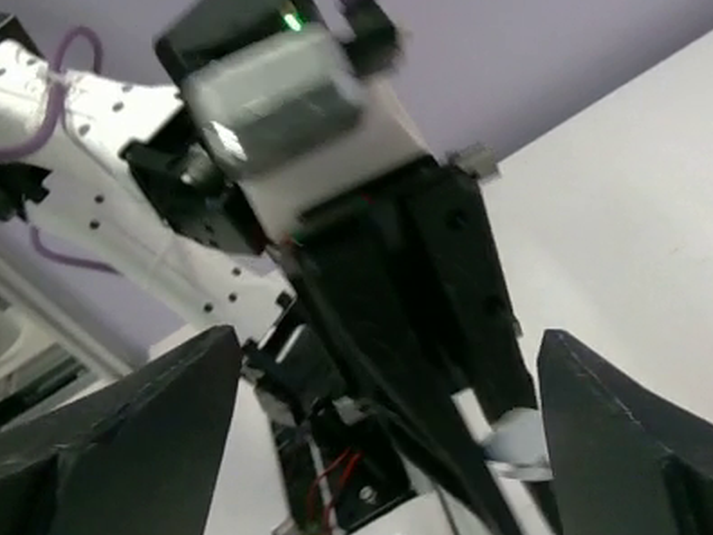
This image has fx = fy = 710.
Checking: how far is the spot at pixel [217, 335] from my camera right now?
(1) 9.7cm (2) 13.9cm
(2)
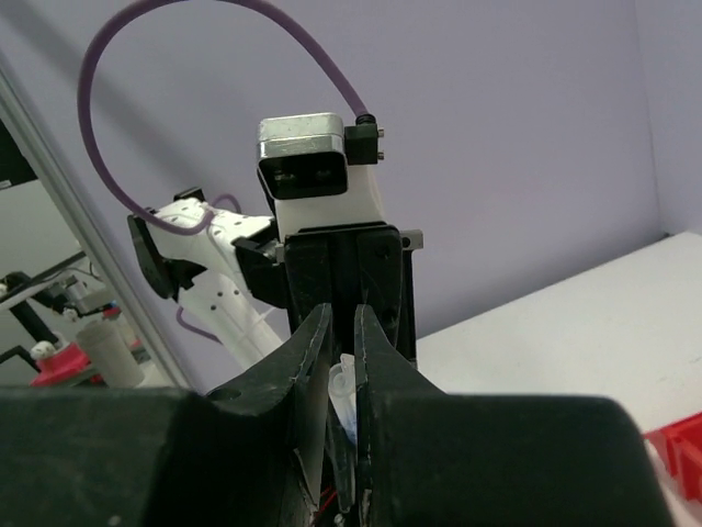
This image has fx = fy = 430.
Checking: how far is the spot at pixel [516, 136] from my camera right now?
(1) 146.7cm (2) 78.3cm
(2)
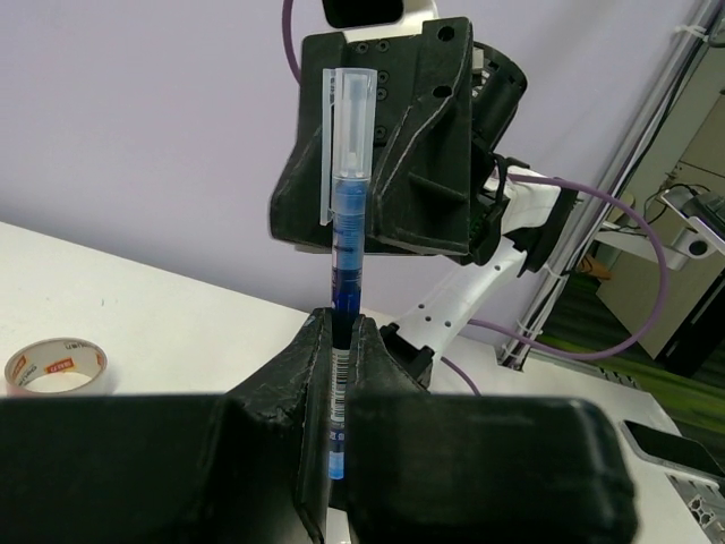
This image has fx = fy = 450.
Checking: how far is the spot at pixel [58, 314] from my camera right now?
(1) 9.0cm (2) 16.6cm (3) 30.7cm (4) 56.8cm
(4)
